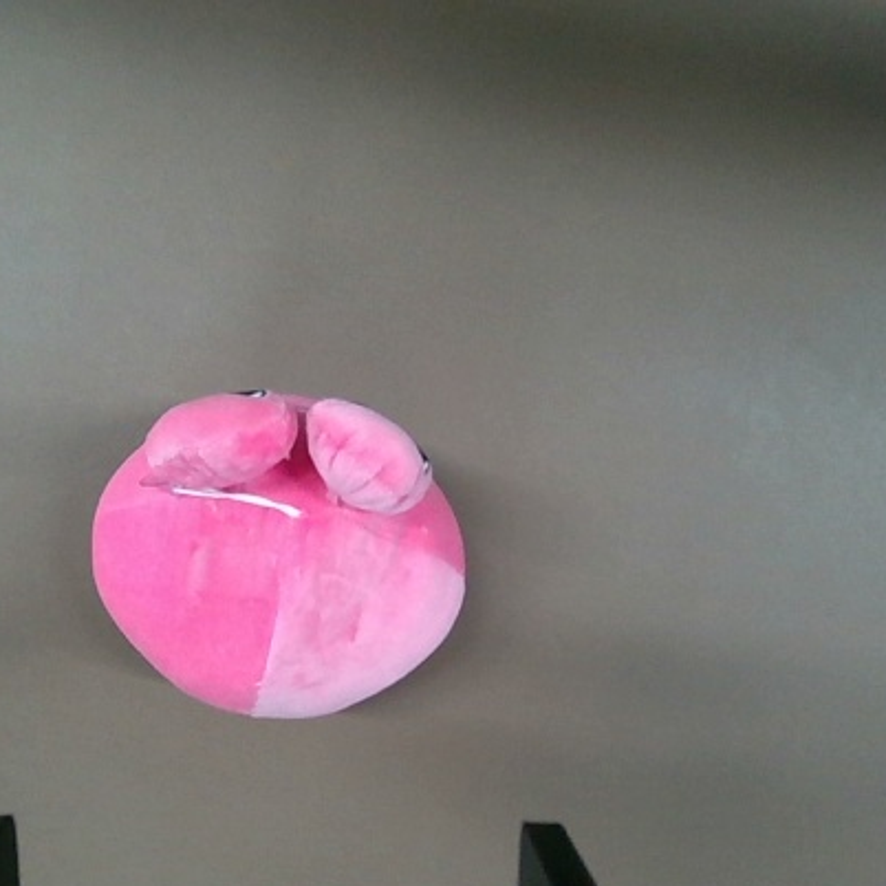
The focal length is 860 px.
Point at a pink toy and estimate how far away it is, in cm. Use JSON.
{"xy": [281, 552], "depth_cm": 36.2}
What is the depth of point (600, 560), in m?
0.499
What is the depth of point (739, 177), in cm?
47.2
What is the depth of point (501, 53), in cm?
46.5
